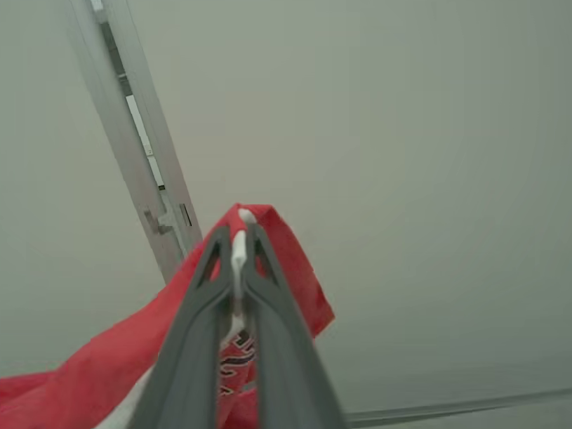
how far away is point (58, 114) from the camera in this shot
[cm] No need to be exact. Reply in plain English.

Looks like 41 cm.

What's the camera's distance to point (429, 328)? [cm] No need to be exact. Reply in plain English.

It's roughly 53 cm from the lens.

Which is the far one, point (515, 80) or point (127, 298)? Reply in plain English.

Farther: point (127, 298)

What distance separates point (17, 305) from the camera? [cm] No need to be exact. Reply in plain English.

Close to 50 cm.

